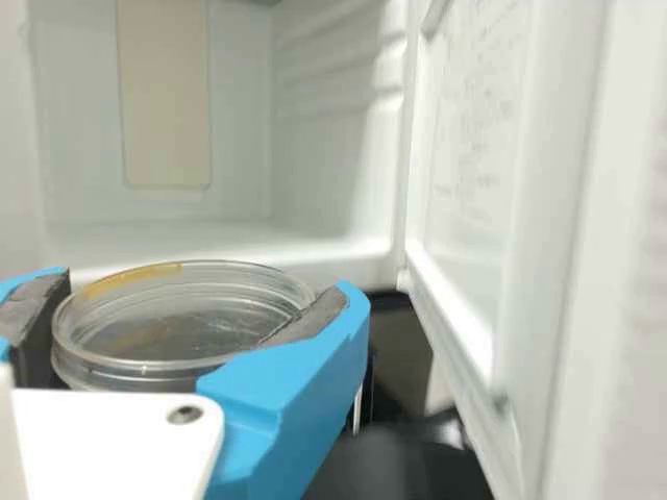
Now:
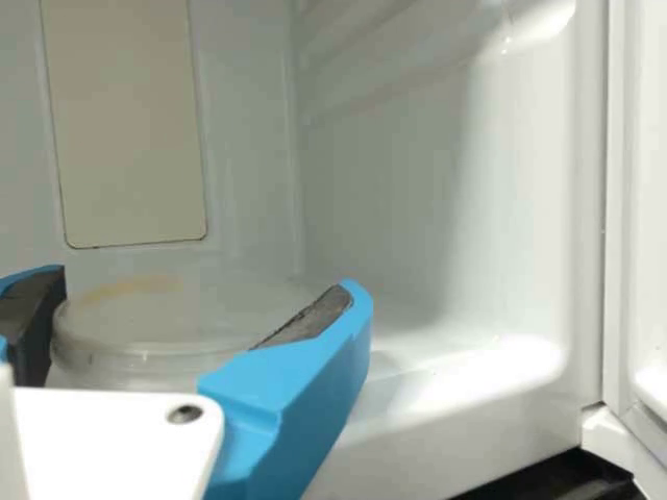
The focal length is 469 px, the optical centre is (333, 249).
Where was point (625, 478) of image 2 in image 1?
[406, 296]
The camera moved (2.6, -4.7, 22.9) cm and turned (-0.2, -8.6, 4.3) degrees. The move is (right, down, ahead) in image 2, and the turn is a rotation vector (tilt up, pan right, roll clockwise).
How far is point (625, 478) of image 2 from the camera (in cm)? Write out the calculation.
Same point in image 1: (406, 296)
Lens distortion: small
Corrected for the turn = (406, 296) rotated by (0.2, 8.6, -4.3) degrees = (484, 288)
Disparity in y = 288 - 478 = -190 px
Pixels from centre = 288 - 249 = 39 px
Depth = (focal length × move down - pixels from centre × move ahead) / disparity = (469 × (-4.7) - 39 × 22.9) / (-190) = (-2204.3 - 893.1) / (-190) = -3097.4 / (-190) = 16.3 cm
